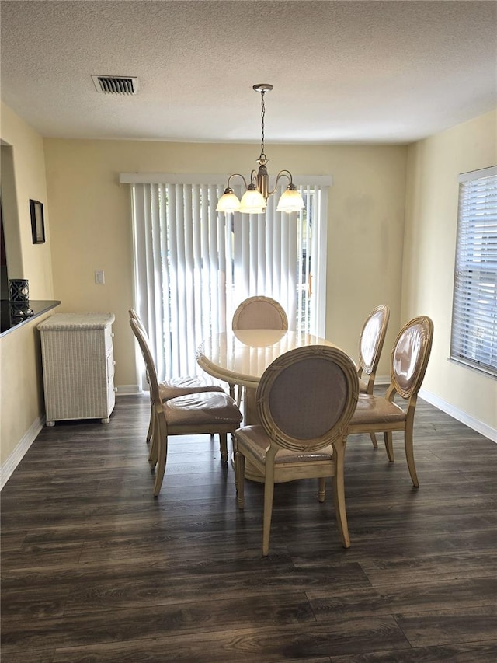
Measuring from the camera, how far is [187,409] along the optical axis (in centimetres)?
298

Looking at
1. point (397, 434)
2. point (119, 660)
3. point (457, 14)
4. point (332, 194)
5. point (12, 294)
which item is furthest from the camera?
point (332, 194)

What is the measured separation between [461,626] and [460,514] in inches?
35.5

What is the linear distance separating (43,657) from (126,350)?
10.9ft

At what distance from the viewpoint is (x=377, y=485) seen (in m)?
3.12

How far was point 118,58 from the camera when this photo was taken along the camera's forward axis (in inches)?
101

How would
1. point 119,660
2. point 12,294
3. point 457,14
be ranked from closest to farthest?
point 119,660 → point 457,14 → point 12,294

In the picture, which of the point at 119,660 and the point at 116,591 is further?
the point at 116,591

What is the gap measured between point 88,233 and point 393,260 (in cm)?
294

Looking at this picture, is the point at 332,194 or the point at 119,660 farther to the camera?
the point at 332,194

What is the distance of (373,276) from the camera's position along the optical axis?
5.17 meters

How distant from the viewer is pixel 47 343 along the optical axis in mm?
4008

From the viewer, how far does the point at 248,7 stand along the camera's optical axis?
202cm

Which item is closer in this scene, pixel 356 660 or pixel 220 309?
pixel 356 660

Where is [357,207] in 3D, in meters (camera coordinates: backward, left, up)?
(-5.04, -1.06, 1.21)

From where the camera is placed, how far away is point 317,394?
2.29m

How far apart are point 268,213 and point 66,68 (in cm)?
255

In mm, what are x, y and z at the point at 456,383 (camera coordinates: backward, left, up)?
(-4305, -1726, -432)

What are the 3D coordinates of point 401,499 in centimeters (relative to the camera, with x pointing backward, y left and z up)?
(-295, -87, -96)

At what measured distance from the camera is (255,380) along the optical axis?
259cm

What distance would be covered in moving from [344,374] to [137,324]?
134cm

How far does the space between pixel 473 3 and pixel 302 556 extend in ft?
7.99

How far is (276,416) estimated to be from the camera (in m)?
2.29
